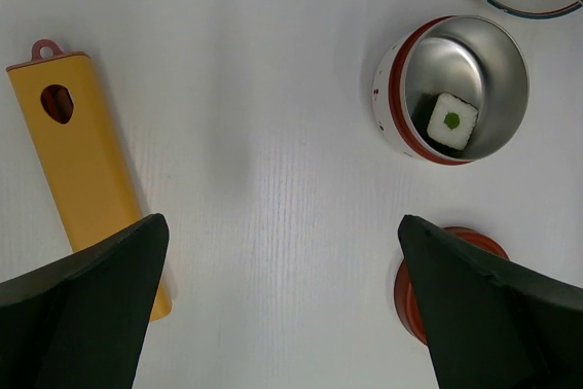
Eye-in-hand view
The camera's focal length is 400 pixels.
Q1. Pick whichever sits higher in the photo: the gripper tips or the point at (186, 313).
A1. the gripper tips

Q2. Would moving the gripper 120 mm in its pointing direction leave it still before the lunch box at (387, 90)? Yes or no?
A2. yes

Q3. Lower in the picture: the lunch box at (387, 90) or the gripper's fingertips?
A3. the gripper's fingertips

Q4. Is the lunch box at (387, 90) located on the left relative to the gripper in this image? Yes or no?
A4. no

